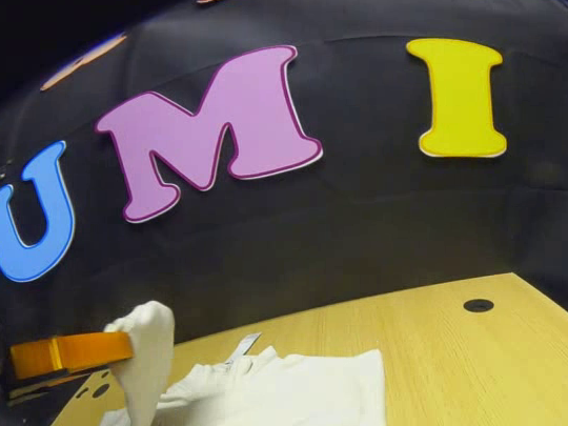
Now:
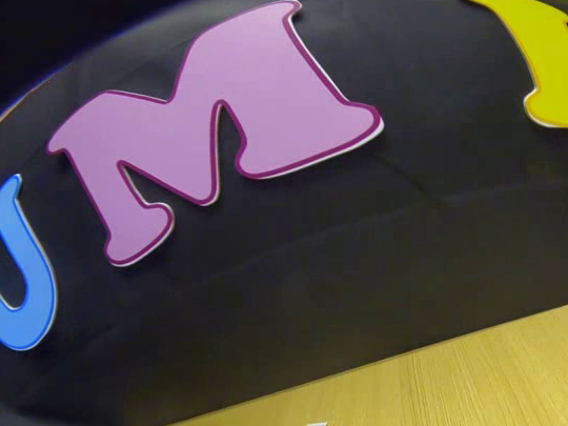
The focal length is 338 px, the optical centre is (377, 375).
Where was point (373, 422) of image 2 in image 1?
[290, 330]
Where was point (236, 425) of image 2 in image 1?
[194, 340]
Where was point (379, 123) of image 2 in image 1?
[320, 152]
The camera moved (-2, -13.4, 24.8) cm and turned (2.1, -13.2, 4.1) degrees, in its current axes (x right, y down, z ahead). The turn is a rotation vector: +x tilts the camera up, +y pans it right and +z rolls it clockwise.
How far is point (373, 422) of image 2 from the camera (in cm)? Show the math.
Match in image 1: (290, 330)
Lens distortion: too large to triangulate
Estimated depth ≈ 41.9 cm
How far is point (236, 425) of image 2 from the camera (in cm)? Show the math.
Match in image 1: (194, 340)
Lens distortion: too large to triangulate
Estimated depth ≈ 52.6 cm
